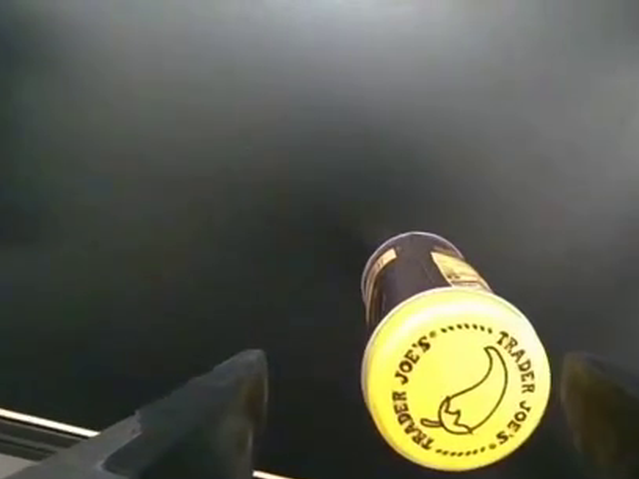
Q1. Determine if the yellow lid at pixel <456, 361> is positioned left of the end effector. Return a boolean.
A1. false

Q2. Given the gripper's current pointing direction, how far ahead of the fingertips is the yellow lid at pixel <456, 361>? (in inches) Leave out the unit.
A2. 0.9

